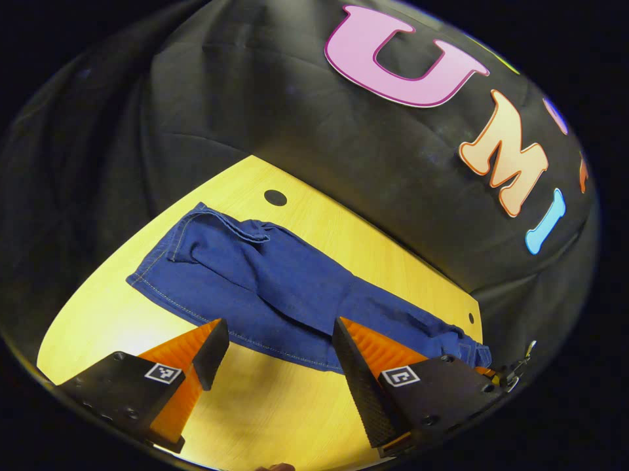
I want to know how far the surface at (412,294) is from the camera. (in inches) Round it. 19 inches
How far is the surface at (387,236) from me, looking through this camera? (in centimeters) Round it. 59 centimeters
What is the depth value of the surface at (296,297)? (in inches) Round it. 11 inches
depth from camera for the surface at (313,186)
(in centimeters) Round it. 55 centimeters
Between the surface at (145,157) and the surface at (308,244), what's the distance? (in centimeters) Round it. 59 centimeters
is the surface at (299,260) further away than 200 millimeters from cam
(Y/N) Y
